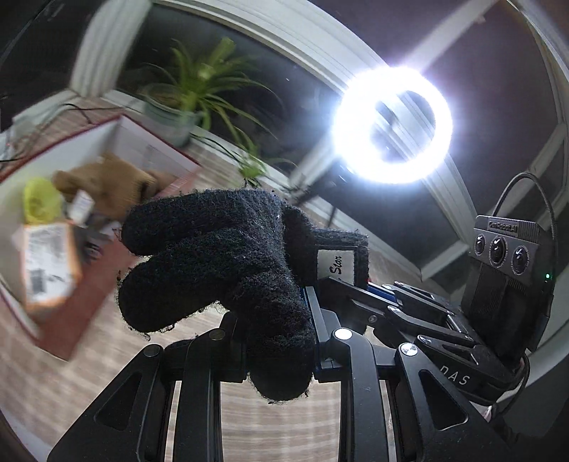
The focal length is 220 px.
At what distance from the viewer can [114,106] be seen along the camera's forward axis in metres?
0.372

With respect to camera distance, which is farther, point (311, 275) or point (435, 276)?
point (435, 276)

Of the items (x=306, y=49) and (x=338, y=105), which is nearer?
(x=306, y=49)

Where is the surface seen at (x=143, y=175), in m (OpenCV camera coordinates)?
(-0.147, -0.066, 0.196)

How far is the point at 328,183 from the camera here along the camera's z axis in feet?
1.629

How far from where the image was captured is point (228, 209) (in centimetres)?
8.6

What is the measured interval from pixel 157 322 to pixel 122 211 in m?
0.170

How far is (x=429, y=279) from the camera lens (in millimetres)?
1072

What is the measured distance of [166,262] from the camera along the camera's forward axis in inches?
2.75

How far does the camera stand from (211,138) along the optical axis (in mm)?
535

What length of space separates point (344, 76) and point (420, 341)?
52.3cm

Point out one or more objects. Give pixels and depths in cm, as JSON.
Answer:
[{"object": "knit glove", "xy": [219, 263], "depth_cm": 7.4}, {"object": "white label", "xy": [336, 264], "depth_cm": 13.6}, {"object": "open box", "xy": [149, 149], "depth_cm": 28.8}, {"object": "plush toy", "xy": [111, 182], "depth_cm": 18.6}]

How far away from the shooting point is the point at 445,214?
2.262 feet

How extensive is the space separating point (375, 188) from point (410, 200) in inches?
6.67

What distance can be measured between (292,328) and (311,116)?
56.0cm

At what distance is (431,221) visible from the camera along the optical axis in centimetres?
77.4

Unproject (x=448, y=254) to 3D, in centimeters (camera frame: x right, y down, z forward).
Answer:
(87.1, 9.1, 89.0)
